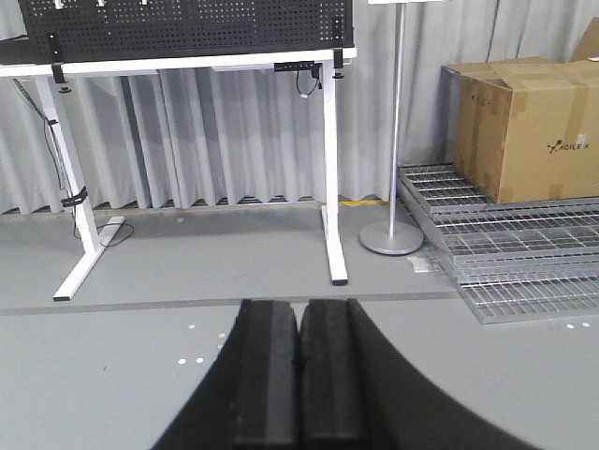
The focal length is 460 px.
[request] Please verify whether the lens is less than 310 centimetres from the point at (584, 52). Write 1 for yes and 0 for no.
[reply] 1
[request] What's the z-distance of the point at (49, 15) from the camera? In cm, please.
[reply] 139.8 centimetres.
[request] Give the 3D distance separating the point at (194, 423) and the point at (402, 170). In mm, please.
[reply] 2386 millimetres.
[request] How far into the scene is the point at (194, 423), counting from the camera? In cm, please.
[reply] 7.7 centimetres.
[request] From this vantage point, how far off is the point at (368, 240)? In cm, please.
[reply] 202.2 centimetres.
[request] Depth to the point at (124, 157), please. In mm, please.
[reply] 2351 millimetres.
